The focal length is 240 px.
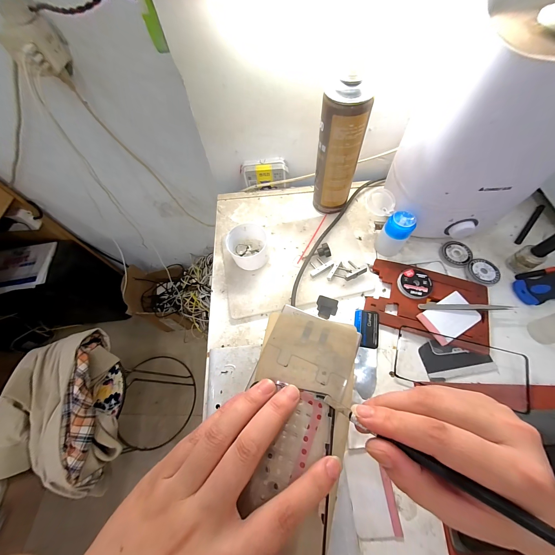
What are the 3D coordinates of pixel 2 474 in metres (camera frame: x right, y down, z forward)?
(-0.644, 0.461, 0.563)

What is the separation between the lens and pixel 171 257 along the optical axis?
109.0cm

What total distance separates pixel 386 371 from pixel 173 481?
28.7cm

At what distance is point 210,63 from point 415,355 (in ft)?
1.654

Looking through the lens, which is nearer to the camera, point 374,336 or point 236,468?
point 236,468

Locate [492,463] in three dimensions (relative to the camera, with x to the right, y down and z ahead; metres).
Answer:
(0.114, 0.099, 0.127)

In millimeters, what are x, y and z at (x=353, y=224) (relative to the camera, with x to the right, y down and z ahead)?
(141, -99, 450)

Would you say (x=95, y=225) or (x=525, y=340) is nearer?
(x=525, y=340)

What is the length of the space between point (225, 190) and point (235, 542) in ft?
1.707

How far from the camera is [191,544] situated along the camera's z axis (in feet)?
0.416

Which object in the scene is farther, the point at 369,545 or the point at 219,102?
the point at 219,102

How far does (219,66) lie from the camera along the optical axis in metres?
0.342

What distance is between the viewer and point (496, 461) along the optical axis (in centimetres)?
12.8

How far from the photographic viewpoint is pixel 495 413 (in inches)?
5.79

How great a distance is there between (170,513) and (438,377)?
33.8 centimetres

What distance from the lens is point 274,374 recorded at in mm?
201

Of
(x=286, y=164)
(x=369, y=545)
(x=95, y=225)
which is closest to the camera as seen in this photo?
(x=369, y=545)

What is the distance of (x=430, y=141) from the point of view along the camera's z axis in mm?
300

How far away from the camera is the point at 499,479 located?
0.408 ft

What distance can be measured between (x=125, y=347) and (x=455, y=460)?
127.1cm

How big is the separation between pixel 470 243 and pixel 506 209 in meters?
0.079

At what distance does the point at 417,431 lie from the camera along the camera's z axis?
143 millimetres

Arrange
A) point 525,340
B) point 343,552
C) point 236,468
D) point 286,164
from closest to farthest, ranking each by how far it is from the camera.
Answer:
point 236,468
point 343,552
point 525,340
point 286,164
